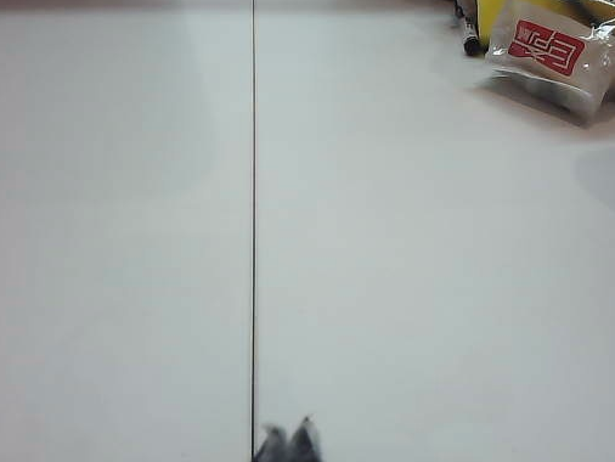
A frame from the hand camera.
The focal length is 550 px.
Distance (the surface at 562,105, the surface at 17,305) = 40.8 centimeters.
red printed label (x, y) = 546,48
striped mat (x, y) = Not in the image.
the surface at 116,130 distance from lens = 41.8 centimeters.
